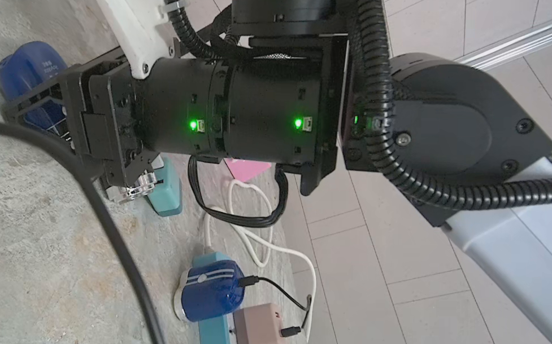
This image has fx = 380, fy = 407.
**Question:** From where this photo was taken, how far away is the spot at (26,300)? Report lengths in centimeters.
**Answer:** 20.8 cm

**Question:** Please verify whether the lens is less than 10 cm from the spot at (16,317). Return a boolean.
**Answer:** False

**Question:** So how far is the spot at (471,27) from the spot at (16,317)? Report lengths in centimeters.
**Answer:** 94.9 cm

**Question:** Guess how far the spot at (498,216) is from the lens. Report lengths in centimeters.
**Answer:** 22.0 cm

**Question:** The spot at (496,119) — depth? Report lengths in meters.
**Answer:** 0.204 m

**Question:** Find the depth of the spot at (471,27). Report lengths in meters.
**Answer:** 0.892 m

